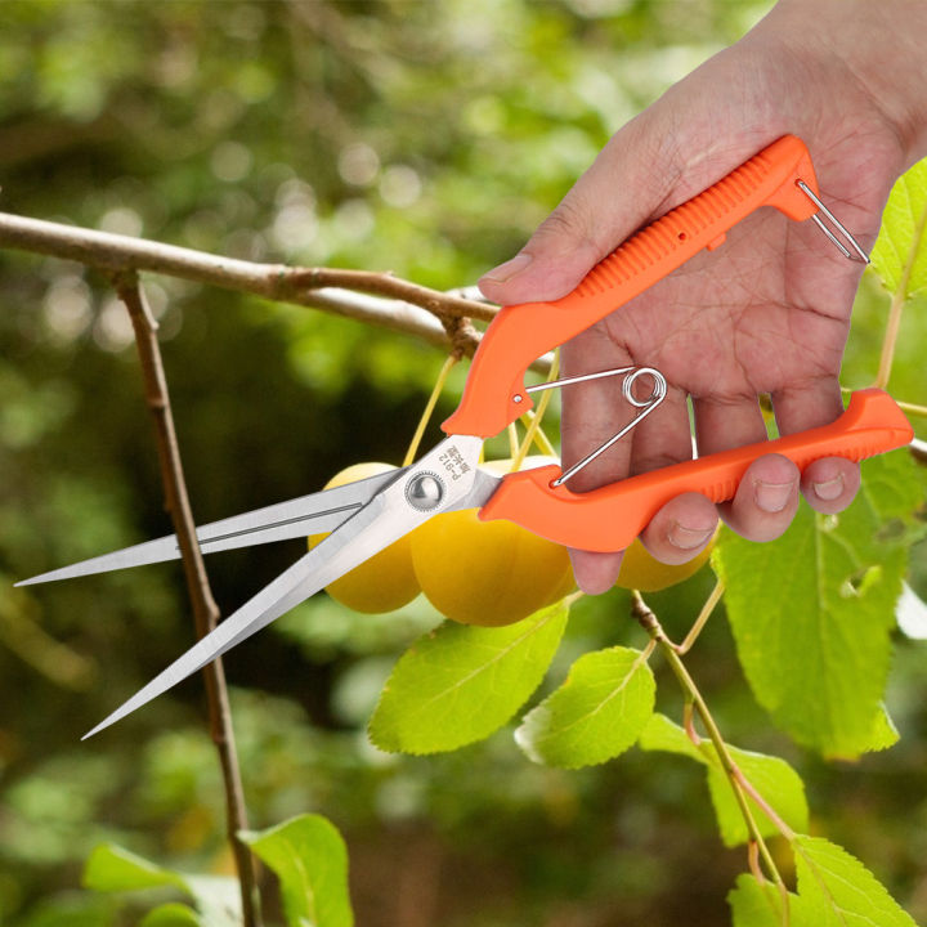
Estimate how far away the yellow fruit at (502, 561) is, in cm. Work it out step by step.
Edge pixels: (413, 569), (571, 569)
Physical size ≈ 3.7 cm
Size in the image = 571 - 413 = 158 px
Focal length ≈ 3150 px
Distance from the camera = focal length * physical size / size in the image = 3150 * 3.7 / 158 = 73.8 cm
